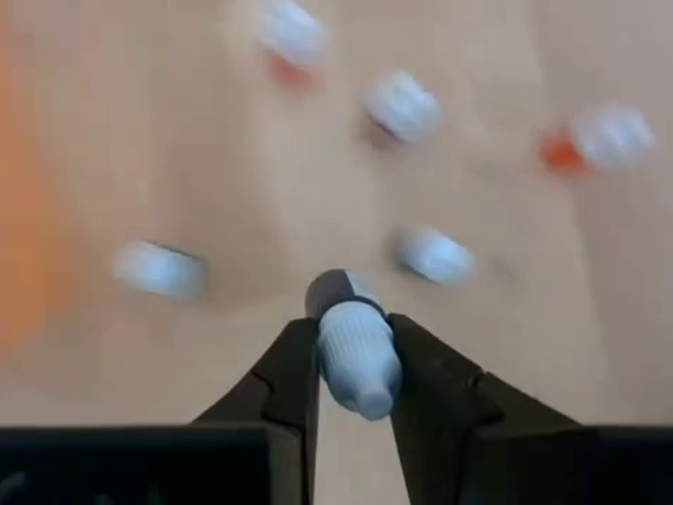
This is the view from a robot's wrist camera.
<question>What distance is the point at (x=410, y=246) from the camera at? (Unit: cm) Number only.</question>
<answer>21.0</answer>
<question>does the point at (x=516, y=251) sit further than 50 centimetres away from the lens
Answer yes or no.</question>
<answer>no</answer>
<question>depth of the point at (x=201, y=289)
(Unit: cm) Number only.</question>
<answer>19.7</answer>
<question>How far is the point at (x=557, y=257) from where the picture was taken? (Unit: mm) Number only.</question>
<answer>219</answer>
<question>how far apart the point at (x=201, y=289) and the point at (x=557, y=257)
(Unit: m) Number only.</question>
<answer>0.166</answer>
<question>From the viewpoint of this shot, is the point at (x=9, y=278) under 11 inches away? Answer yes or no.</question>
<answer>yes</answer>
